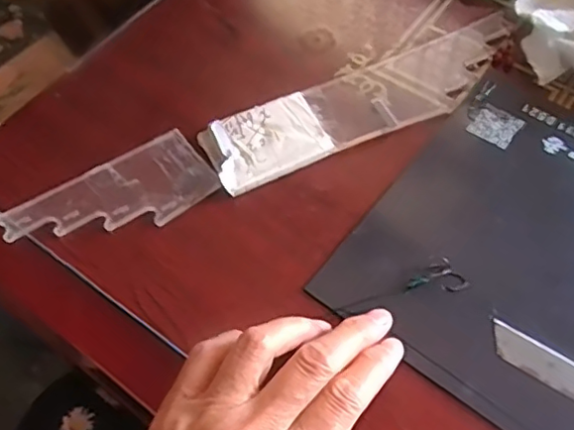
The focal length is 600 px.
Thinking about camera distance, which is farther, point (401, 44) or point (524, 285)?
point (401, 44)

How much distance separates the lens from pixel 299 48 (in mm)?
439

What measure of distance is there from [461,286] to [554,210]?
0.262 ft

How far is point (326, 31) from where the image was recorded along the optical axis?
44.6 cm

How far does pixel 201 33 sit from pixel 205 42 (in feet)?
0.034

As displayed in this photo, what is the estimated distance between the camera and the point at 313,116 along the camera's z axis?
0.397 metres

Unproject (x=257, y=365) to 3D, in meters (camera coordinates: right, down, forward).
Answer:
(-0.013, 0.068, 0.276)

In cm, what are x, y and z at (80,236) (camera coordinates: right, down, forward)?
(-12.3, 1.3, 36.9)

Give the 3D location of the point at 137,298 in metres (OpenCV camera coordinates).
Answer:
(-0.083, 0.046, 0.339)

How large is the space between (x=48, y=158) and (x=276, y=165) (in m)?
0.146

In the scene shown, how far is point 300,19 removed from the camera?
0.451 m

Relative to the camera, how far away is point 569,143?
0.376 metres

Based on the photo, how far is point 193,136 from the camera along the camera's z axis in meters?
0.399

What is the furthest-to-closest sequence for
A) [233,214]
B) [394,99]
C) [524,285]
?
[394,99] > [233,214] > [524,285]

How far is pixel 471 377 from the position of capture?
0.304m

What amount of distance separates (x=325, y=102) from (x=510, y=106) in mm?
125

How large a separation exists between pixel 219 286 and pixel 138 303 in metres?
0.045

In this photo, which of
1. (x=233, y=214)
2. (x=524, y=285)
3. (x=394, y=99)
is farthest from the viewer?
(x=394, y=99)

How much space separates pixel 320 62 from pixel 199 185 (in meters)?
0.131

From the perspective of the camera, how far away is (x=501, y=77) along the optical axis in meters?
0.414

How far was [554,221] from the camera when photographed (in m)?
0.350

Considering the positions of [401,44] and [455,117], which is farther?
[401,44]

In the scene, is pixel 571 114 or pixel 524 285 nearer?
pixel 524 285
